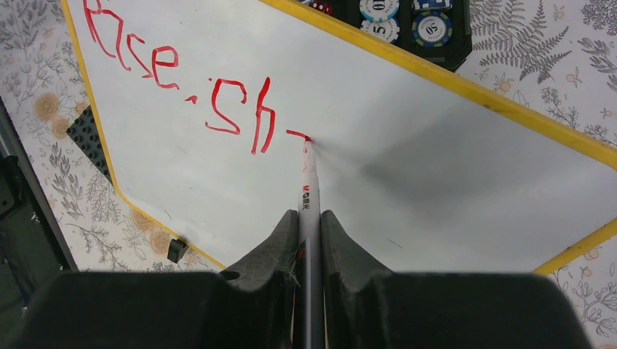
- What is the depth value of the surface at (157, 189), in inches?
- 12.0 inches
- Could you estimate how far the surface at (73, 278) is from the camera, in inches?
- 1.3 inches
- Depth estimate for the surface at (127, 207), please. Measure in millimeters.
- 397 millimeters
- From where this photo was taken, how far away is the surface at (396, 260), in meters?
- 0.209 meters
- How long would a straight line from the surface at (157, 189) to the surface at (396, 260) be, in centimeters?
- 23.3 centimeters
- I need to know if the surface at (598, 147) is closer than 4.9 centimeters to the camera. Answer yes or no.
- no
